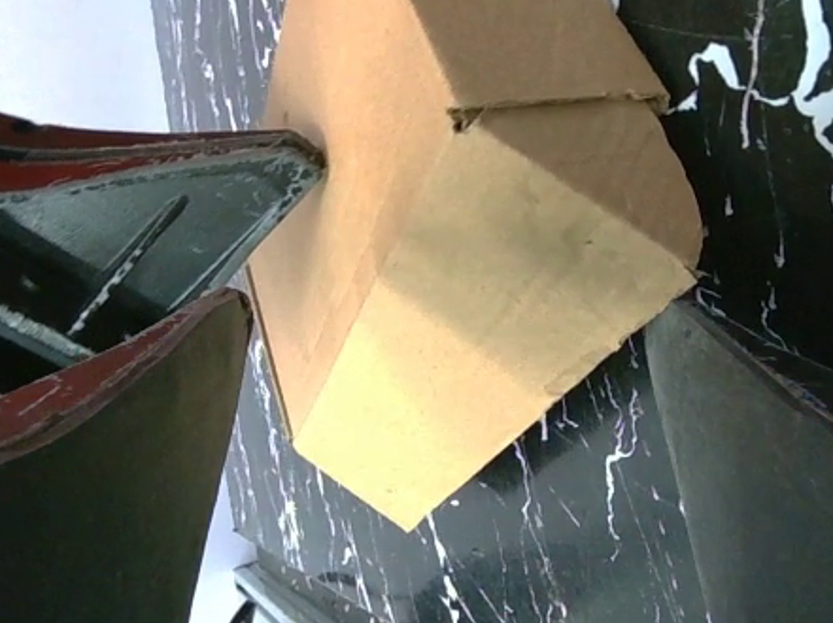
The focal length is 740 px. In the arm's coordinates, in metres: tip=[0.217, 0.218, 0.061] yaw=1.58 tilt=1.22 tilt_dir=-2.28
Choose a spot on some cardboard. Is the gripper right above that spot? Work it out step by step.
Cardboard: at (501, 219)
Going straight down, the gripper lands at: (478, 308)
Error right in the image ~ 0.012 m
Error up in the image ~ 0.021 m
Image right, in the arm's axes = (cos(yaw), sin(yaw)) = (cos(1.58), sin(1.58)) = (-0.009, 1.000)
Image up, in the arm's axes = (-sin(yaw), cos(yaw)) = (-1.000, -0.009)
Move = error right * image right + error up * image up = 0.012 * (-0.009, 1.000) + 0.021 * (-1.000, -0.009) = (-0.021, 0.012) m
Target = tip + move = (0.217, 0.218) + (-0.021, 0.012) = (0.196, 0.230) m
Distance to move = sqrt((-0.021)**2 + 0.012**2) = 0.024 m
Lined up (within 0.02 m)? 0.024 >= 0.02, so no
